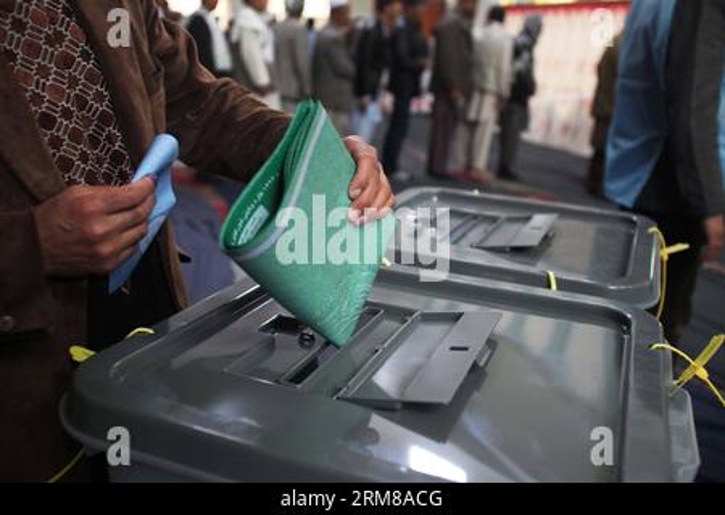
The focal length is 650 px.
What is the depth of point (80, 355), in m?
0.613
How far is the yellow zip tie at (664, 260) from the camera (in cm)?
115.9
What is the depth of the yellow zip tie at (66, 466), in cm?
68.7
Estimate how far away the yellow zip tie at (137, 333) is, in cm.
65.7
